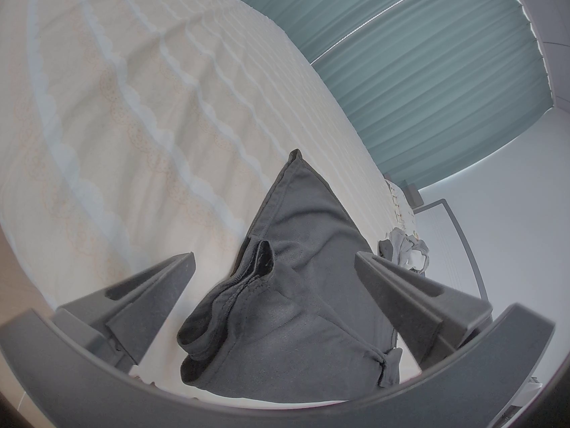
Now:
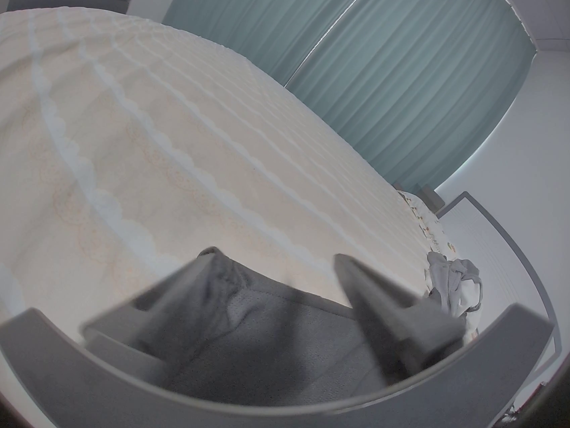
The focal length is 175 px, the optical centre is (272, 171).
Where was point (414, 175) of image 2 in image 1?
[404, 172]
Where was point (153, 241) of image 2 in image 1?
[278, 143]
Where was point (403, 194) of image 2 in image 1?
[389, 183]
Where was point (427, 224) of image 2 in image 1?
[401, 211]
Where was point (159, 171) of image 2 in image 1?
[273, 117]
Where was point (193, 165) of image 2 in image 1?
[282, 118]
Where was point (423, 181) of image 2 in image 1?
[411, 180]
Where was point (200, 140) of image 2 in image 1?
[281, 106]
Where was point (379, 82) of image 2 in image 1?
[395, 83]
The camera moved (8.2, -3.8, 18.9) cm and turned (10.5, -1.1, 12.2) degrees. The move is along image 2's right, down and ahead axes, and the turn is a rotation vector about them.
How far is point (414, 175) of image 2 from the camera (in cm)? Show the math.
In image 1: (404, 172)
Lens distortion: too large to triangulate
Depth by eye ≈ 137.3 cm
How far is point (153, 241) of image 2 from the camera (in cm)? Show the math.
In image 1: (278, 143)
Lens distortion: too large to triangulate
Depth by eye ≈ 8.8 cm
